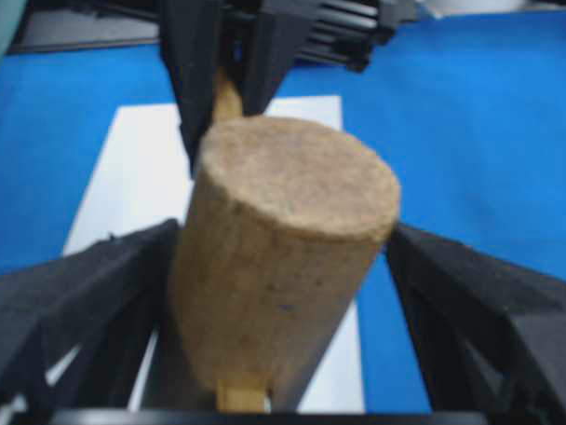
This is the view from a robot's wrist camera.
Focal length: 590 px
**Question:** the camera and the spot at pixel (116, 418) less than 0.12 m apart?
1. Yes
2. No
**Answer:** 1

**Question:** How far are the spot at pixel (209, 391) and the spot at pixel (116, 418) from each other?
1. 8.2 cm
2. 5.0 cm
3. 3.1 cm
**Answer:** 2

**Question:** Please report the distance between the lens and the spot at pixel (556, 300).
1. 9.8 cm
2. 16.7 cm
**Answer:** 1

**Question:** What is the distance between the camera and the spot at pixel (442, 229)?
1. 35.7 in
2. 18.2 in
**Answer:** 2

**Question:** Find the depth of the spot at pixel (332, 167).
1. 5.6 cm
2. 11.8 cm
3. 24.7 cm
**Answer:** 2

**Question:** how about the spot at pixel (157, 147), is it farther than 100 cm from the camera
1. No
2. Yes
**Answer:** 1

